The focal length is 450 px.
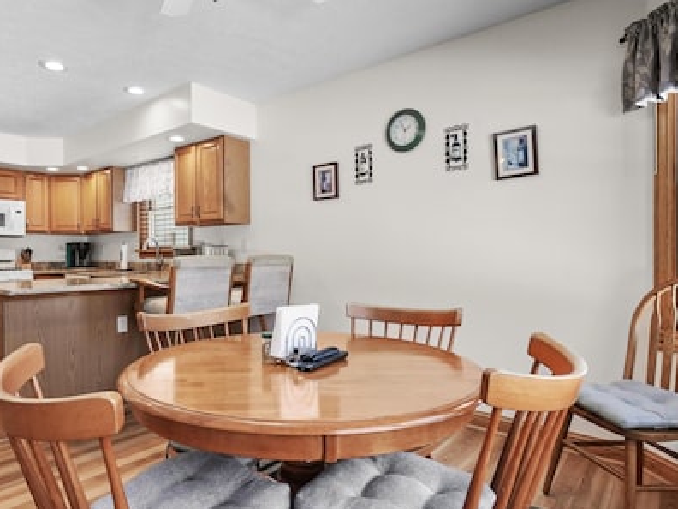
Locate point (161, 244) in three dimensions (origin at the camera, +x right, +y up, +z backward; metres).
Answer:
(-2.10, 0.12, -5.11)

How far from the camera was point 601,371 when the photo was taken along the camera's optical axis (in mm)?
2518

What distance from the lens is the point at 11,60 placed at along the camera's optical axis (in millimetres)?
2941

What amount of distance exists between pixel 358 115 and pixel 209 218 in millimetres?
1612

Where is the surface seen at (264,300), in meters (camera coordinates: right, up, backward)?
(-0.55, -0.33, -3.22)

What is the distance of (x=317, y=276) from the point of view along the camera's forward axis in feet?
12.2

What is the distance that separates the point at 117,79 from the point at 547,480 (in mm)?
3791

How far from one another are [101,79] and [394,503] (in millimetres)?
3595

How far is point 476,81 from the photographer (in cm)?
291

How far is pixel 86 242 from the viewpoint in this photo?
233 inches

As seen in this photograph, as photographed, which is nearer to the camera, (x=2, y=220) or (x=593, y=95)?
(x=593, y=95)

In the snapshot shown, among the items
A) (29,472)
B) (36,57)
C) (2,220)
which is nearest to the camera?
(29,472)

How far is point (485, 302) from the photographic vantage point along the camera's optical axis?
2886 mm

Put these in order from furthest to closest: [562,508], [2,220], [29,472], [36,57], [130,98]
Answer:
1. [2,220]
2. [130,98]
3. [36,57]
4. [562,508]
5. [29,472]

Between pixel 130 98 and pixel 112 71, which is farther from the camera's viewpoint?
pixel 130 98

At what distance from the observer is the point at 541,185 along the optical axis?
8.77 ft

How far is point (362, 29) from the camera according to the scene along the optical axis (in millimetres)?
2813

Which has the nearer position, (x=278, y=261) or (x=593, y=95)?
(x=593, y=95)

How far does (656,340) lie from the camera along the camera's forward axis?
7.13 feet

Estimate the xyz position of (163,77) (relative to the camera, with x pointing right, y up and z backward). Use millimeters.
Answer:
(-1380, 1376, -3398)

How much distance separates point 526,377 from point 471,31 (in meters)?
2.62

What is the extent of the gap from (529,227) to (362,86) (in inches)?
63.4

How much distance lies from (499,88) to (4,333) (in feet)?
10.6
